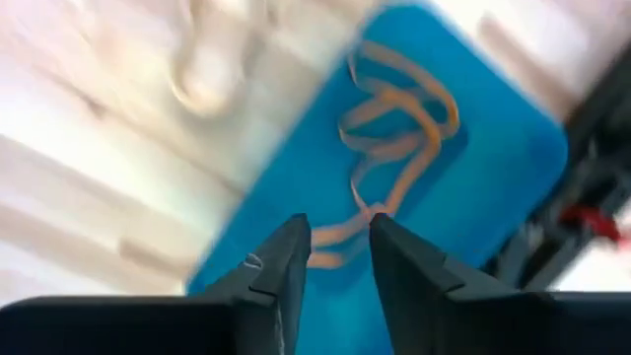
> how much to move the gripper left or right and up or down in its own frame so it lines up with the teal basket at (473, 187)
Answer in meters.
Right 0.102 m, down 0.033 m.
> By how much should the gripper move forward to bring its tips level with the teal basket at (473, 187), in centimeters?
11.6 cm.
